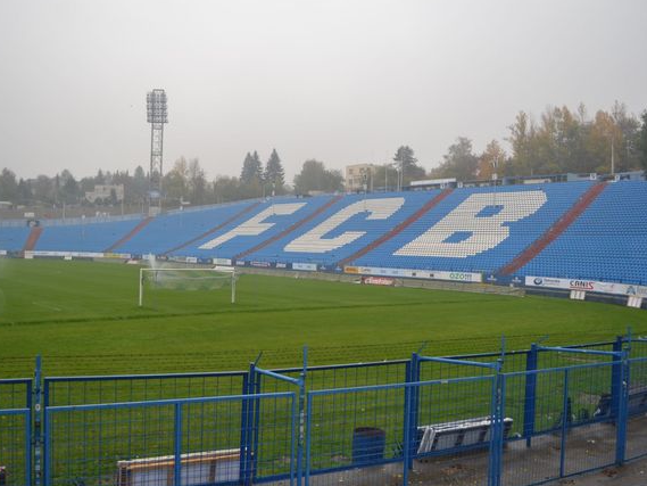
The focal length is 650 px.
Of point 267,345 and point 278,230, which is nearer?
point 267,345

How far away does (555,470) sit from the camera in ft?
28.6

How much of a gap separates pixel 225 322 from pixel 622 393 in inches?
694

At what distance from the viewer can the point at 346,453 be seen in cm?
898

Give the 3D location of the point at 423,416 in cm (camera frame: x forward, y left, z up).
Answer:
(1092, -165, -286)

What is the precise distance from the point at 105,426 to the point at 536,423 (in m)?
6.82

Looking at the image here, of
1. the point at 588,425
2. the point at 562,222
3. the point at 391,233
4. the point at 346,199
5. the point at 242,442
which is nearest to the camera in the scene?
the point at 242,442

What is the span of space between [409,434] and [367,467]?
3.02 ft

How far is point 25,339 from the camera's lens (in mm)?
19500

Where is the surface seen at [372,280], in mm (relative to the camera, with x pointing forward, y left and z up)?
(48689, -3611, -2783)

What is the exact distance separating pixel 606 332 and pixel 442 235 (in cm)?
3175

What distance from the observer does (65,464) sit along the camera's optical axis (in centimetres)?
790

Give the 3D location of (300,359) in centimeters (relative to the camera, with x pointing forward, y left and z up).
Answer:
(1688, 59, -299)

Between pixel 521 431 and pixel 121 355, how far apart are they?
10.4 meters

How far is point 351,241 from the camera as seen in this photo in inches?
2340

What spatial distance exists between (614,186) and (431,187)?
22.8 m

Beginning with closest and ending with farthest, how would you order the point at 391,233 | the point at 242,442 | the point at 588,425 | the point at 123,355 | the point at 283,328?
the point at 242,442 < the point at 588,425 < the point at 123,355 < the point at 283,328 < the point at 391,233

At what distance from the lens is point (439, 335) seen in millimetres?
22135

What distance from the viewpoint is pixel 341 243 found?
59691 mm

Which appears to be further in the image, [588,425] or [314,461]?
[588,425]

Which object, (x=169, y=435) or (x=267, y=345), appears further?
(x=267, y=345)

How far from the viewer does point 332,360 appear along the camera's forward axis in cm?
1678

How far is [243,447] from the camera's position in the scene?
731 centimetres
